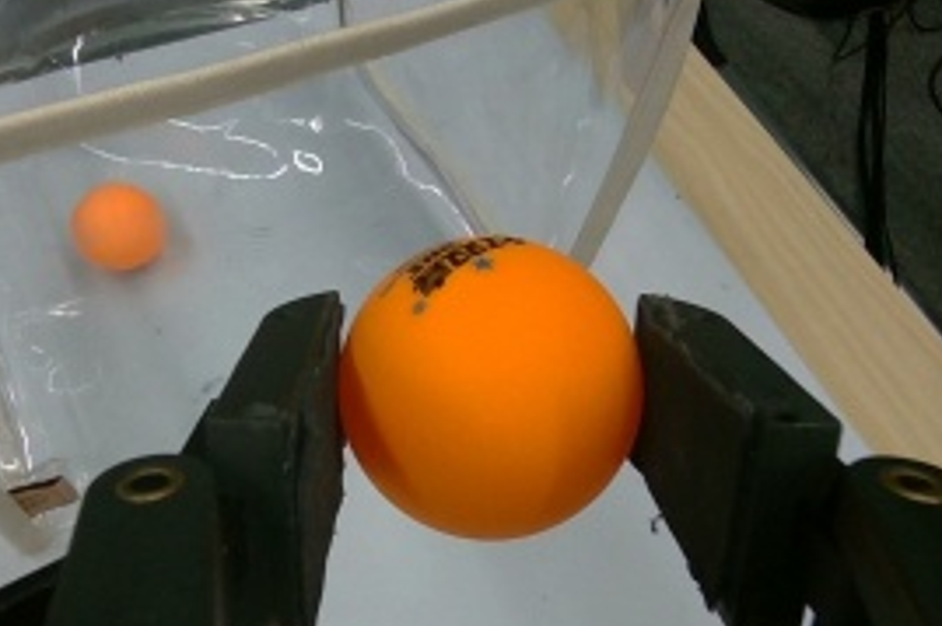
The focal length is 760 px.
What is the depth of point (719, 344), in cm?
8.4
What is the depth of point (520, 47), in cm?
45.3
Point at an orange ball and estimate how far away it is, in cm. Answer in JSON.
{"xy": [492, 375], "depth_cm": 7.9}
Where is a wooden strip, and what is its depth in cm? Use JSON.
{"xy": [926, 414], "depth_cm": 38.5}
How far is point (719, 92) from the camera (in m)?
0.477
